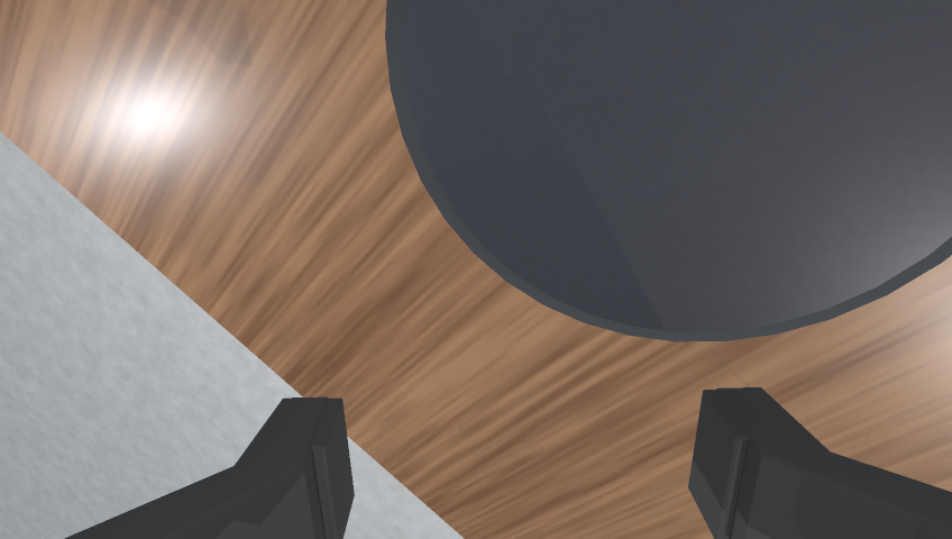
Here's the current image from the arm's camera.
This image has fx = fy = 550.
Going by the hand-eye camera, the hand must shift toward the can up.
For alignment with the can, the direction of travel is right.
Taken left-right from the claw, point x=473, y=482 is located 0.9 cm left.
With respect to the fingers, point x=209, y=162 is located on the left.
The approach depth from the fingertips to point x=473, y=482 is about 12.5 cm.
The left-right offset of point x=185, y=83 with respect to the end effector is 12.0 cm left.
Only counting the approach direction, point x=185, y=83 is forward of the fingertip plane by 13.7 cm.
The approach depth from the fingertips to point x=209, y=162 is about 14.0 cm.
